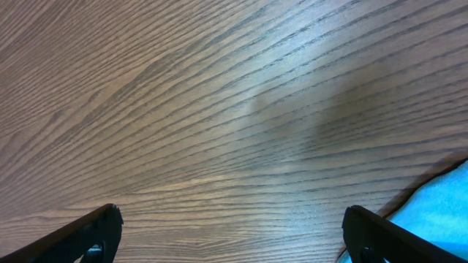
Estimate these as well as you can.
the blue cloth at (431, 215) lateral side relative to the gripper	right
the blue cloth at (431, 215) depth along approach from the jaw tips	5.7 centimetres
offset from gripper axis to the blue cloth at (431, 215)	14.3 centimetres to the right; 5.5 centimetres down
